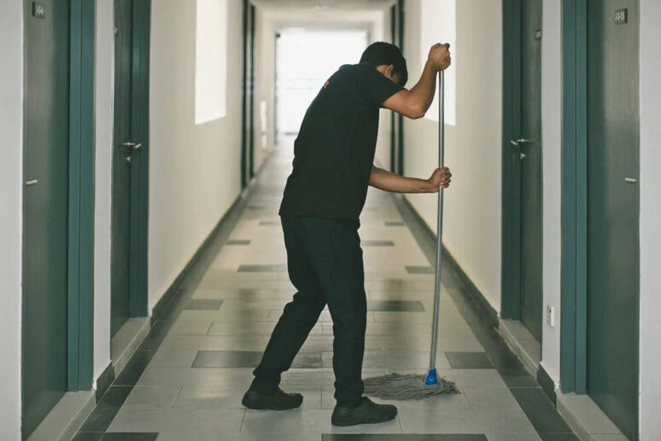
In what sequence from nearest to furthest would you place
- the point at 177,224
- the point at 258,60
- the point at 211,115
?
the point at 177,224 → the point at 211,115 → the point at 258,60

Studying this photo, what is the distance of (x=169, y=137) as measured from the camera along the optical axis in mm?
6171

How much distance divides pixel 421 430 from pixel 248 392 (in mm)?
683

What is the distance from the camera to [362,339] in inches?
146

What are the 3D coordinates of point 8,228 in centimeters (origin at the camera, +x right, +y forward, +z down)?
(-90, 293, 2)

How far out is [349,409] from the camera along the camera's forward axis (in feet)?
12.2

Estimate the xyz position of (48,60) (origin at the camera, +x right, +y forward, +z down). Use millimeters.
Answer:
(-968, 3583, -548)

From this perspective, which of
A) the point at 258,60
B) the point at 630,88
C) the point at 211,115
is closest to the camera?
the point at 630,88

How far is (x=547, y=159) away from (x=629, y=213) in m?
0.85

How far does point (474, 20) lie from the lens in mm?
6464

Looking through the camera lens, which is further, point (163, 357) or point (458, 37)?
point (458, 37)

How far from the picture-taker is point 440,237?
394 centimetres

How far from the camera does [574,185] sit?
396cm

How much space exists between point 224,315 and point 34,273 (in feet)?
7.58

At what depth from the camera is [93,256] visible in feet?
12.9

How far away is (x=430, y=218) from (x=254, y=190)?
4614 mm

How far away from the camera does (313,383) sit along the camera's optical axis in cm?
429

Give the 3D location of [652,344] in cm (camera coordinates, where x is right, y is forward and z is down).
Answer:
(93, 300, 36)

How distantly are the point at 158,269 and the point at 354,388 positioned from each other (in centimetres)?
233

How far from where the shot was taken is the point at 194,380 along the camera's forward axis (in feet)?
14.3

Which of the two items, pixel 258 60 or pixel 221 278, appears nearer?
pixel 221 278

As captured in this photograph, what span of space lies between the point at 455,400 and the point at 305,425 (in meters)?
0.66

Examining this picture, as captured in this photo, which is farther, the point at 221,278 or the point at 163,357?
the point at 221,278
